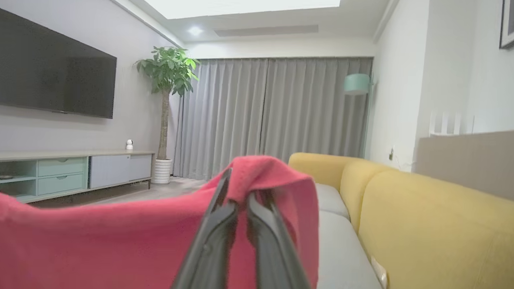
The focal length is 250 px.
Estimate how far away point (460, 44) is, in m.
1.500
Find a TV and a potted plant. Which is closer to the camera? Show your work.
TV: pixel (48, 66), depth ~ 208.6 cm
Potted plant: pixel (167, 71), depth ~ 331.7 cm
Comparison: 208.6 < 331.7
Closer: TV
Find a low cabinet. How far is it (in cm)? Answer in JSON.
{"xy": [65, 171], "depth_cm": 210.9}
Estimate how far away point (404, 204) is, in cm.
84.6
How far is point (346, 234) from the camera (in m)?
1.204
